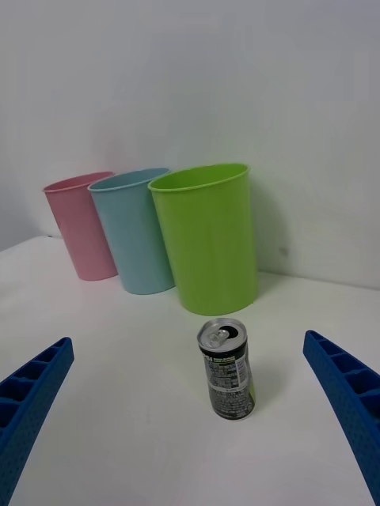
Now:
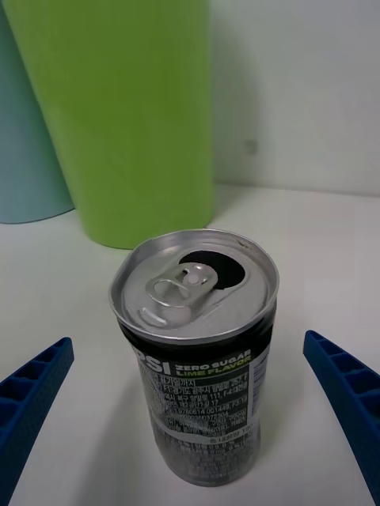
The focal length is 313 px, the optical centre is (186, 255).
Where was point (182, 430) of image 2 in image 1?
[217, 385]
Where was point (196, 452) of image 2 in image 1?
[222, 396]
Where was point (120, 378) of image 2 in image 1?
[197, 377]
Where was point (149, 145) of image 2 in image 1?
[217, 263]
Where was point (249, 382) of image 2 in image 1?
[236, 367]
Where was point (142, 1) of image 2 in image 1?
[215, 210]
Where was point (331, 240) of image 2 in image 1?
[323, 317]
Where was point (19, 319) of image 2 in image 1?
[150, 347]
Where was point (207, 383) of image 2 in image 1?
[222, 365]
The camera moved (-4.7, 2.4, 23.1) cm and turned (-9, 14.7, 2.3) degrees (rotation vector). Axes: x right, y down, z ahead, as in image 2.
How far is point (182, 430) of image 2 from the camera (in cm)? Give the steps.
Match in image 1: (217, 385)
Lens distortion: small
Corrected for the turn = (217, 385) rotated by (9, -14.7, -2.3) degrees = (141, 331)
Parallax in y = 331 − 430 = -99 px
Pixels from centre = 331 − 255 = 76 px
Depth = (focal length × move down − pixels from centre × move ahead) ÷ parallax = (313 × 2.4 − 76 × 23.1) ÷ (-99) = (751.2 − 1755.6) ÷ (-99) = -1004.4 ÷ (-99) = 10.1 cm
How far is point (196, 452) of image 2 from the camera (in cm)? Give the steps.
Match in image 1: (222, 396)
Lens distortion: too large to triangulate
Depth by eye ≈ 11.3 cm
